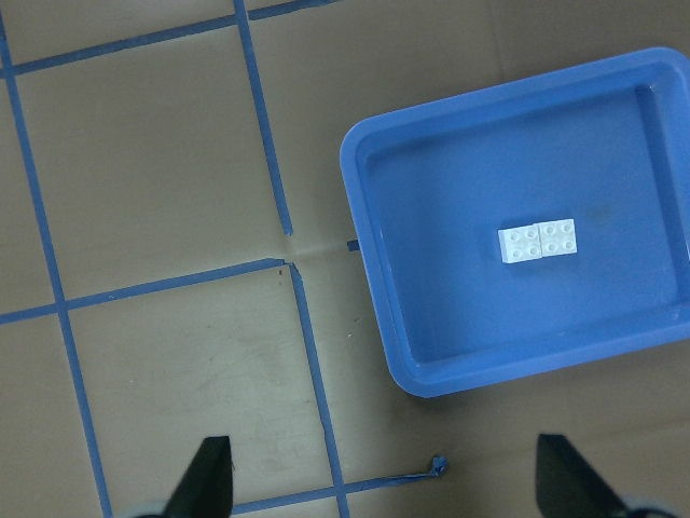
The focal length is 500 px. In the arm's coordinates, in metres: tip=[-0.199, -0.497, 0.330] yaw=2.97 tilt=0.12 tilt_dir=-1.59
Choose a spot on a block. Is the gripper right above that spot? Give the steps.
Block: at (519, 242)
Spot straight below the gripper: (369, 319)
Error right in the picture: about 0.141 m
Error up in the picture: about 0.074 m
Picture right, in the arm's axes = (cos(yaw), sin(yaw)) = (cos(2.97), sin(2.97)) = (-0.985, 0.171)
Picture up, in the arm's axes = (-sin(yaw), cos(yaw)) = (-0.171, -0.985)
Move = error right * picture right + error up * picture up = 0.141 * (-0.985, 0.171) + 0.074 * (-0.171, -0.985) = (-0.152, -0.049) m
New position = tip + move = (-0.199, -0.497) + (-0.152, -0.049) = (-0.351, -0.546) m
Distance to move = sqrt((-0.152)^2 + (-0.049)^2) = 0.160 m
Lined up (within 0.02 m)? 0.160 >= 0.02, so no
